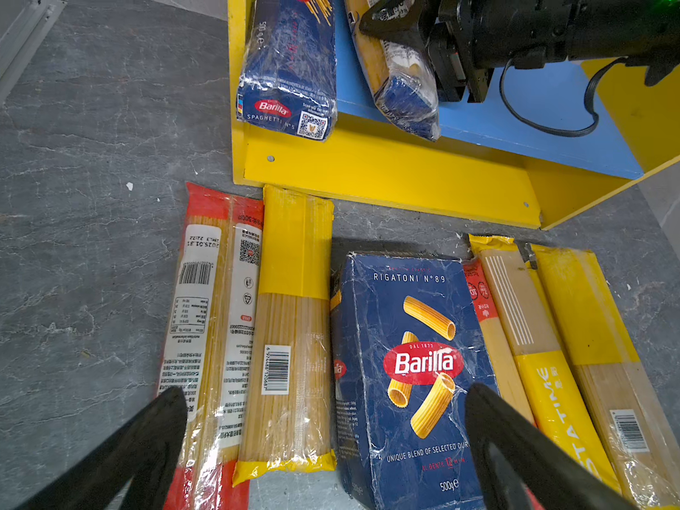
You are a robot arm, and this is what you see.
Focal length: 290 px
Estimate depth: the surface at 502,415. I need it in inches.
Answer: approx. 3.2 inches
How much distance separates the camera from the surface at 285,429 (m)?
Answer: approx. 0.242 meters
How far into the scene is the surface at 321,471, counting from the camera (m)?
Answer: approx. 0.268 meters
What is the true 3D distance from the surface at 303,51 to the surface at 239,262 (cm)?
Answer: approx. 18.4 centimeters
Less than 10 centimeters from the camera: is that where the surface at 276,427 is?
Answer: no
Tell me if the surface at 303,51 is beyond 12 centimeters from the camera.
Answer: yes
